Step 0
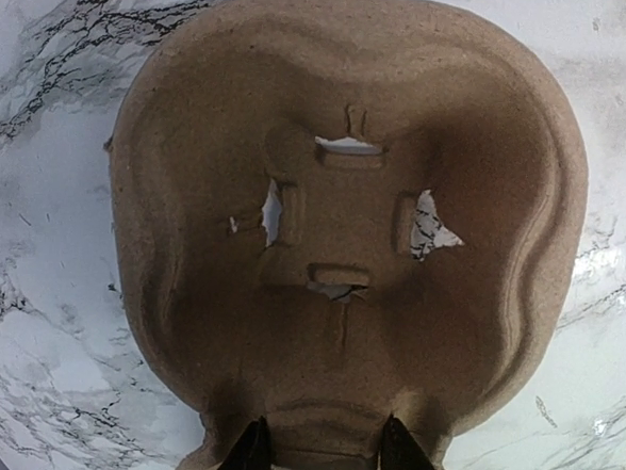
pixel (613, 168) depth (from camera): 97 mm
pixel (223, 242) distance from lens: 91 mm
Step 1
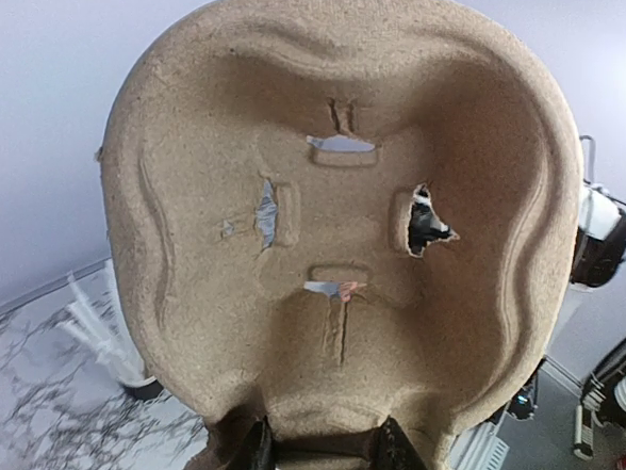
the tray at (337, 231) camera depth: 107 mm
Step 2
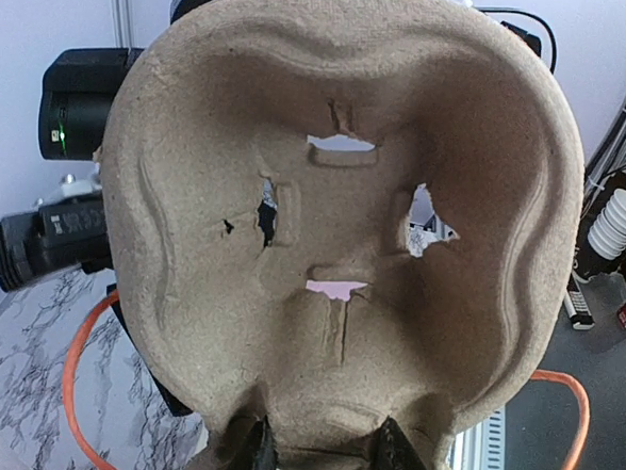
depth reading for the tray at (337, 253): 110 mm
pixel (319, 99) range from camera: 69 mm
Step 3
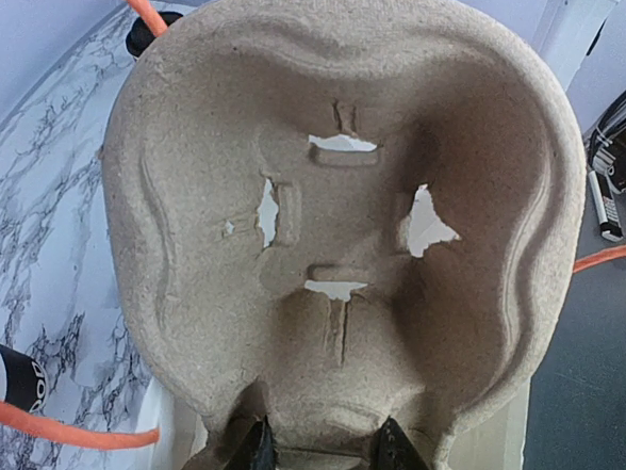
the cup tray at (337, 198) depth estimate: 103 mm
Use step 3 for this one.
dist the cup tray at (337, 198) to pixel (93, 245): 373 mm
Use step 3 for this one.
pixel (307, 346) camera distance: 96 mm
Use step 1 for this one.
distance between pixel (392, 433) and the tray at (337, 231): 59 mm
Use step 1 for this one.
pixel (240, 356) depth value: 92 mm
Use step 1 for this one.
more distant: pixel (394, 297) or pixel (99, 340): Pixel (99, 340)
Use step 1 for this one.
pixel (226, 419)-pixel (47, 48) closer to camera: Pixel (226, 419)
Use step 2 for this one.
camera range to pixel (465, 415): 76 mm
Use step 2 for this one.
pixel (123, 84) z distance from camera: 62 mm
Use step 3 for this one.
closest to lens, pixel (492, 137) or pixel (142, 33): Pixel (492, 137)
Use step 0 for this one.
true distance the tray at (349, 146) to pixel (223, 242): 44 mm
